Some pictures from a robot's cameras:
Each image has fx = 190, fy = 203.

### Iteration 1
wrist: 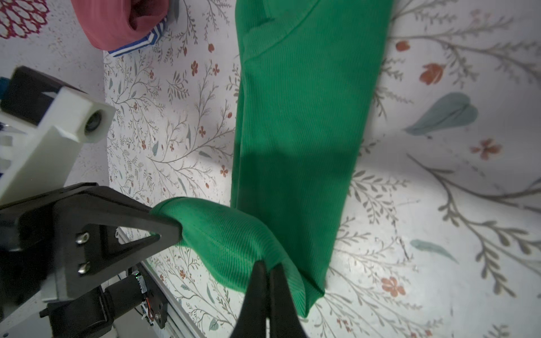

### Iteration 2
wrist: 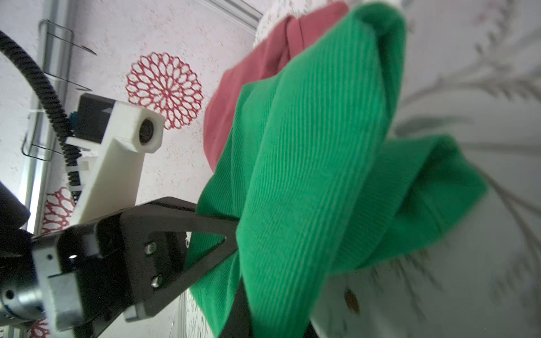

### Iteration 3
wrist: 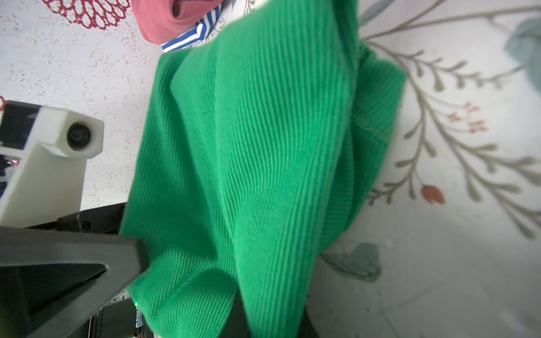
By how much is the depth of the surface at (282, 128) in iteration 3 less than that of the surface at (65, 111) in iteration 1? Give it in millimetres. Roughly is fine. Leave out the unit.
59

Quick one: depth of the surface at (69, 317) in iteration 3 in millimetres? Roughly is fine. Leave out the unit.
89

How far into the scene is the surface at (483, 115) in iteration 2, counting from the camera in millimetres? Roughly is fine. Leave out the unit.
79

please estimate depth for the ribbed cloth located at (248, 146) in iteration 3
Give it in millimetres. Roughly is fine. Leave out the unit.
72

